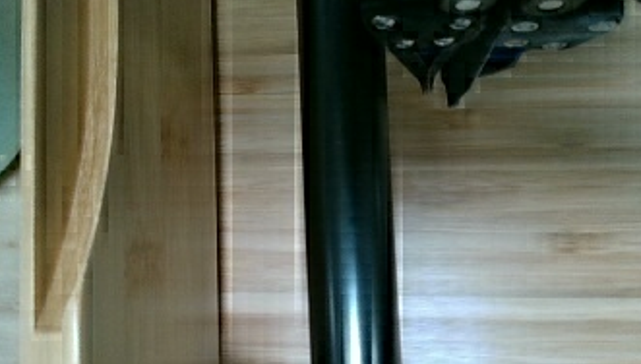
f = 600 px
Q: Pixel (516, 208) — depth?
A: 19.5 cm
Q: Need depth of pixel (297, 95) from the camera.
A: 20.8 cm
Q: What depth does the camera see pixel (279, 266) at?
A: 20.1 cm
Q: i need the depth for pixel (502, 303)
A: 19.2 cm
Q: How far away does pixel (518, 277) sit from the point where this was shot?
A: 19.3 cm
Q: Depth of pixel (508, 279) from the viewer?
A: 19.3 cm
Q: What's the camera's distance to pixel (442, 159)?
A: 20.0 cm
